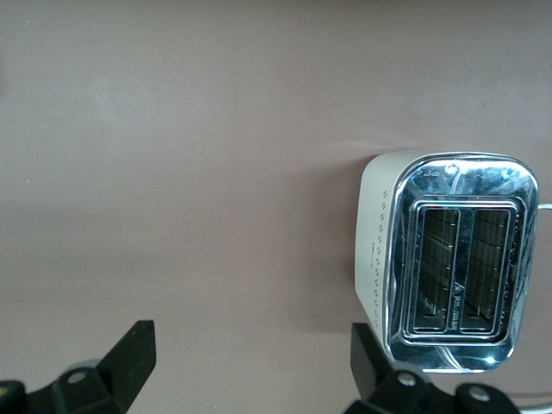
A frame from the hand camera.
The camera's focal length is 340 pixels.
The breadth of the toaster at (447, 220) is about 206 millimeters.
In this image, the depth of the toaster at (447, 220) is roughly 356 millimeters.
